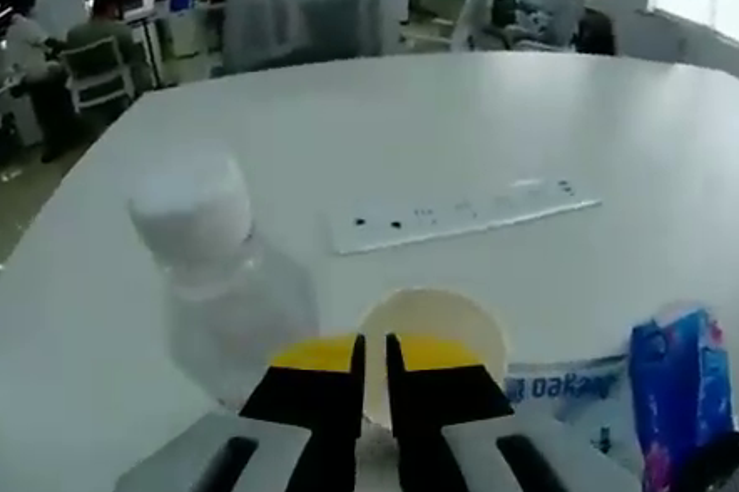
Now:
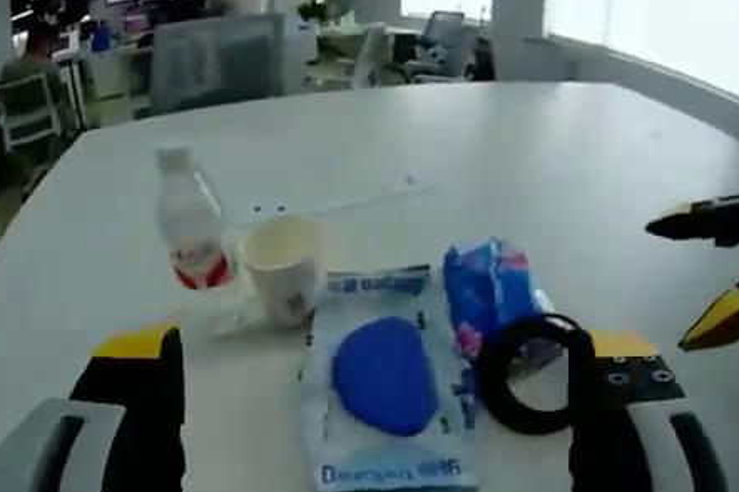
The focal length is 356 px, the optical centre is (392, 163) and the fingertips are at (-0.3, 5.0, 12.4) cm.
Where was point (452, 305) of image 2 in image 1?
[639, 409]
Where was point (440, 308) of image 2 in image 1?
[627, 416]
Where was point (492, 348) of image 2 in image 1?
[683, 482]
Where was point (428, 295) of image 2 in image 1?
[617, 397]
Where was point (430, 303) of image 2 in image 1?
[618, 410]
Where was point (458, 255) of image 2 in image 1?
[659, 331]
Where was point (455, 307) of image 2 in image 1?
[644, 413]
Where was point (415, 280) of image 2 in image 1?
[606, 377]
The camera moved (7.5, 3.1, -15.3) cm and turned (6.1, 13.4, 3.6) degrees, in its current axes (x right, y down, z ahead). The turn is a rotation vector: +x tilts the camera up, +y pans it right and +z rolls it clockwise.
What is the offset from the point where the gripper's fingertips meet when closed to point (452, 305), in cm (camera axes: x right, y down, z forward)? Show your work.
Match in image 1: (639, 409)
Lens distortion: too large to triangulate
Estimated depth ≈ 31.0 cm
Right of the camera ≈ 5.6 cm
Down from the camera ≈ 13.2 cm
From the fingertips = (right, down, depth) - fingertips = (5.6, 13.2, 31.0) - (-0.3, 5.0, 12.4) = (5.9, 8.2, 18.6) cm
Would closing now pinch that exact spot? no
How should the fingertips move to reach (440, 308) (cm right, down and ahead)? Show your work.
Match in image 1: (627, 416)
Lens distortion: too large to triangulate
Estimated depth ≈ 30.7 cm
Right of the camera ≈ 4.4 cm
Down from the camera ≈ 13.4 cm
From the fingertips = (right, down, depth) - fingertips = (4.4, 13.4, 30.7) - (-0.3, 5.0, 12.4) = (4.7, 8.4, 18.3) cm
Would closing now pinch that exact spot? no
